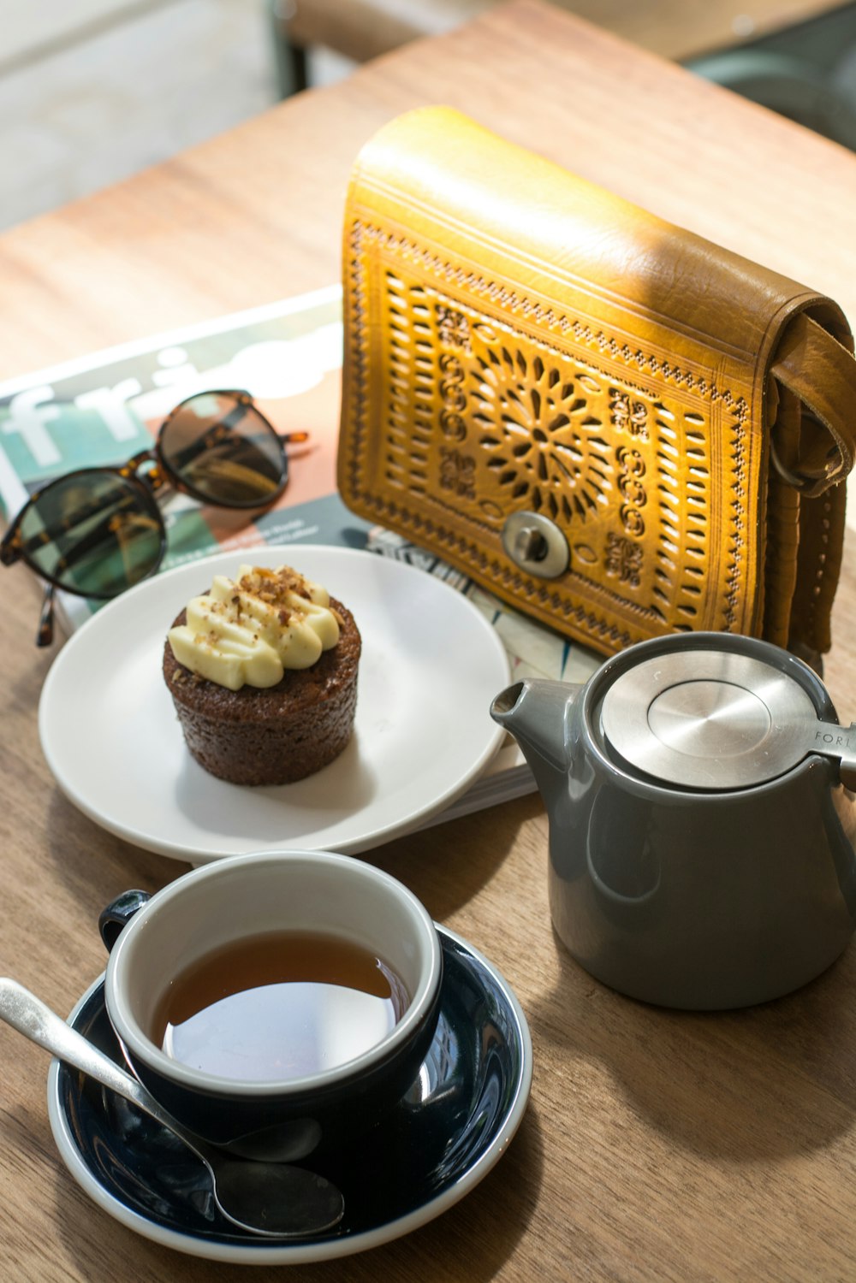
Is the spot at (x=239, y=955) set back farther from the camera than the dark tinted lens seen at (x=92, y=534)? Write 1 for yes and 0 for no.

0

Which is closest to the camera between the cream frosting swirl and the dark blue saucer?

The dark blue saucer.

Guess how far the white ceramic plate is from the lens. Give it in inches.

~27.6 in.

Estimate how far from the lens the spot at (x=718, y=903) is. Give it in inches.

~23.6 in.

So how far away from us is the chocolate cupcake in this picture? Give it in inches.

~27.2 in.

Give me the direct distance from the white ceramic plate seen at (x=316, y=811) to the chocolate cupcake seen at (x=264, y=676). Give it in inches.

~2.0 in.

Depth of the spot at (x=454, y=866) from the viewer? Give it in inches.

~27.1 in.

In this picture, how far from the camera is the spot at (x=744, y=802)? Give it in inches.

~22.9 in.

